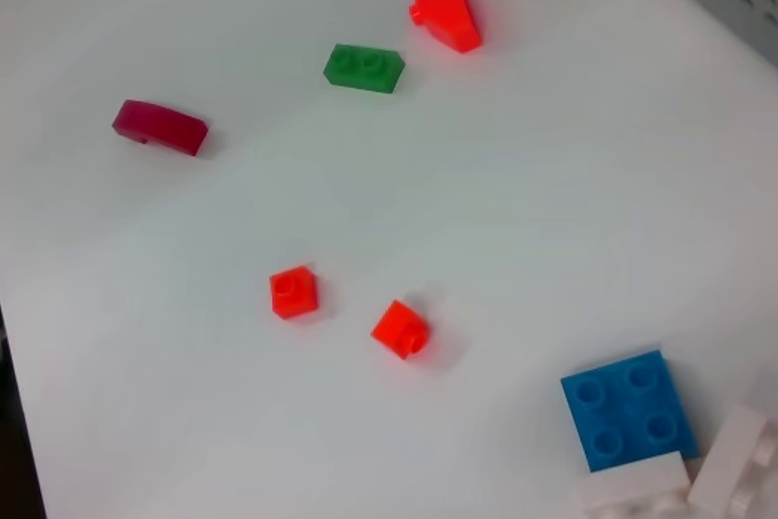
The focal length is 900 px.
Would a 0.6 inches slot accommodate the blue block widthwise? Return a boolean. false
